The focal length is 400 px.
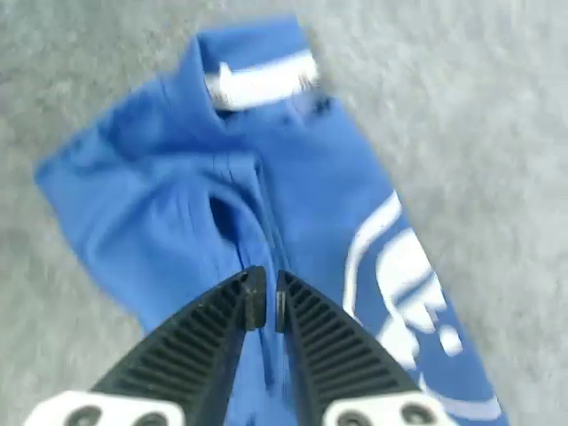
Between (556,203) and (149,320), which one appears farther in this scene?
(556,203)

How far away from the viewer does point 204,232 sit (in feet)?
0.53

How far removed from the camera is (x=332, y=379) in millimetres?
86

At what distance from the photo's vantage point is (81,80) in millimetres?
167

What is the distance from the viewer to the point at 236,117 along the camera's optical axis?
5.96 inches

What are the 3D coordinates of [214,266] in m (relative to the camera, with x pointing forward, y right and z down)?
(0.166, -0.032, 0.022)

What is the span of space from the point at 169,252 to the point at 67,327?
0.07 m

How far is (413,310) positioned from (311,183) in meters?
0.09

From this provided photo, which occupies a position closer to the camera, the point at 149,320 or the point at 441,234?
the point at 149,320

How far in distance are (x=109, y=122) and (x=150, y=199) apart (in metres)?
0.03

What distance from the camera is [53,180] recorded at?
150mm

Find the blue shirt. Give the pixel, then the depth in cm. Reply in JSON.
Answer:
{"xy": [160, 204], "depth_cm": 15.8}

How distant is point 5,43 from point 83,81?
3.2 centimetres

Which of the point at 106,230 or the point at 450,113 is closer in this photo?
the point at 106,230

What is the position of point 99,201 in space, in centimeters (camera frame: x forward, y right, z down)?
(15.1, -7.2, -0.5)

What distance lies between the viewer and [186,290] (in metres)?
0.16

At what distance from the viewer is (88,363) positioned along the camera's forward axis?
0.604ft

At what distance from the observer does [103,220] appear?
0.494ft
